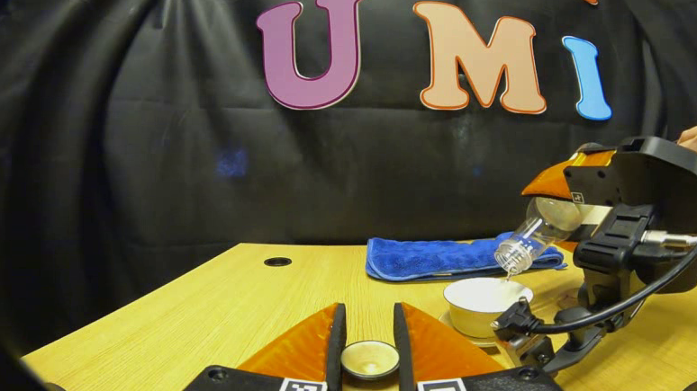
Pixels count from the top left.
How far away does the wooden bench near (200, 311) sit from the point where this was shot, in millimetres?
296 mm
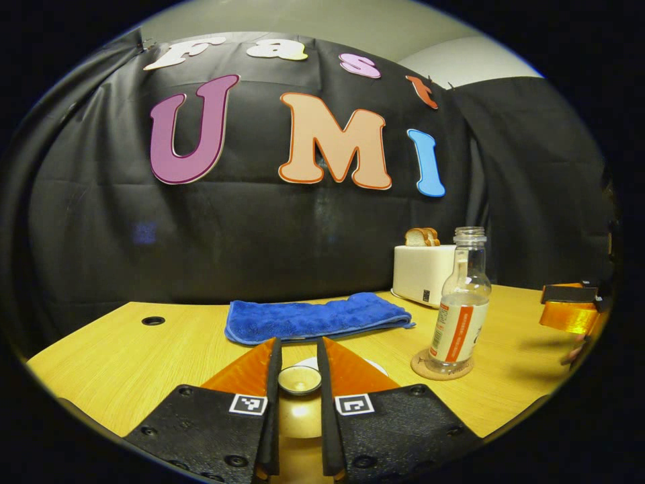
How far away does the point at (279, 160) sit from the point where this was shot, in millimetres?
481 mm
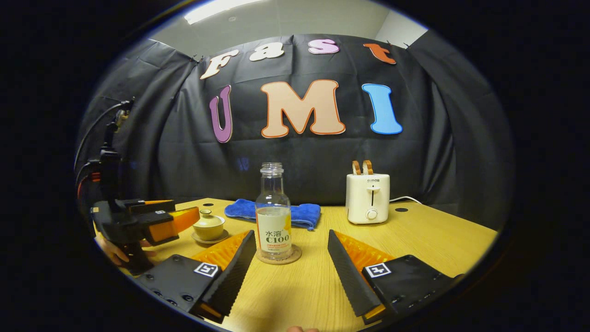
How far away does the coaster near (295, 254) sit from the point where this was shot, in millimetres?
294 mm
